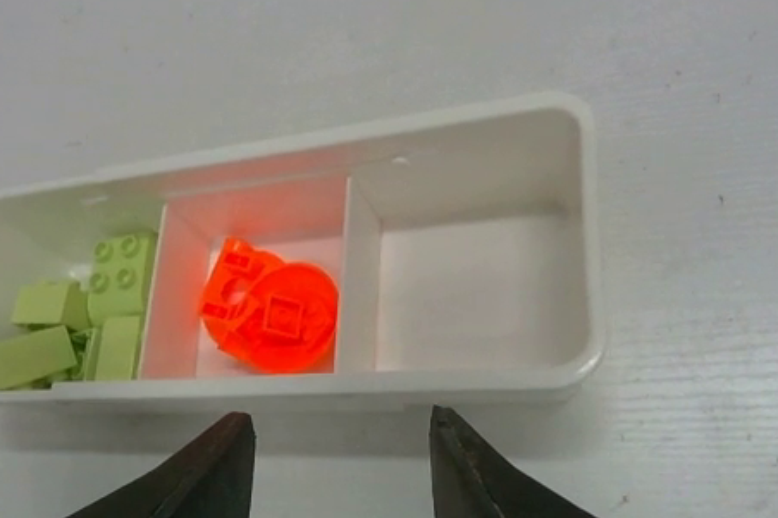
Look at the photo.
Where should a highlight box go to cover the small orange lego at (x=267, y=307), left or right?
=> left
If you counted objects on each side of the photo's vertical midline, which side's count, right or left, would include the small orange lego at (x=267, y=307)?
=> left
